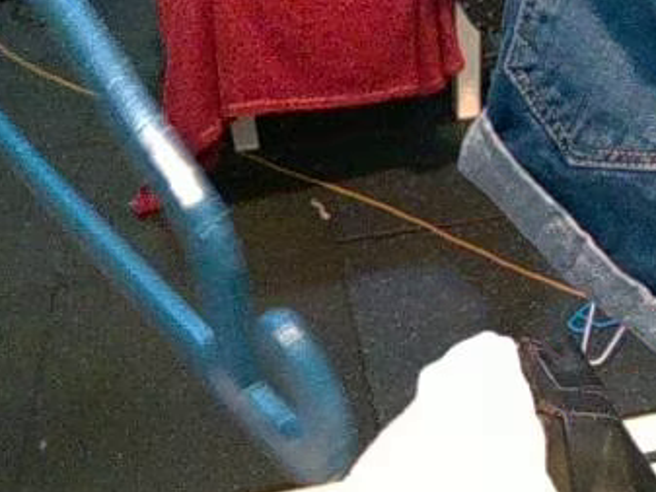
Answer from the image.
I'm trying to tell which is farther from the camera, the point at column 195, row 483 or the point at column 618, row 90.
point at column 195, row 483
I'm trying to tell which is farther from the camera, the point at column 584, row 175 or the point at column 269, row 70.
point at column 269, row 70
I'm trying to tell which is farther from the camera, the point at column 559, row 12 or the point at column 232, row 80.
point at column 232, row 80
How far away from the viewer does the point at column 240, row 76 sit, in inches? Just the number.
51.1
Can you measure the point at column 584, row 175 to the point at column 232, row 80, in inches? Just the number.
39.4
